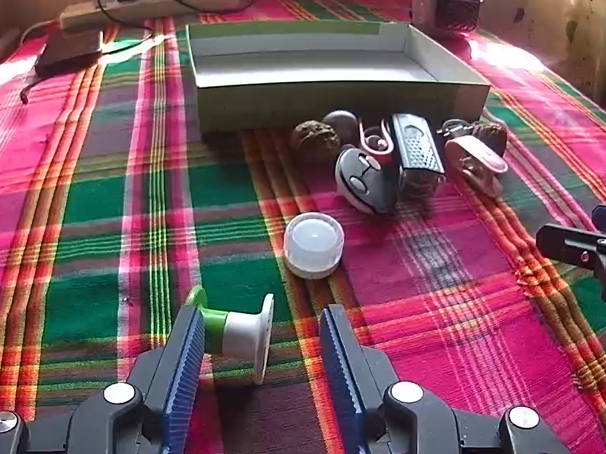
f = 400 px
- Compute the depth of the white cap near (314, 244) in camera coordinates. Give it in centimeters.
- 18 cm
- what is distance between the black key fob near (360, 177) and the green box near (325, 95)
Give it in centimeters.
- 8 cm
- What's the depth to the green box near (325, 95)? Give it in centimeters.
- 26 cm
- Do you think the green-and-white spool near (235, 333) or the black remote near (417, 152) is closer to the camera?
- the green-and-white spool
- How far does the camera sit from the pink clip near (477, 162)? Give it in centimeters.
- 23 cm
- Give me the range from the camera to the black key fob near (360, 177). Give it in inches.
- 8 in
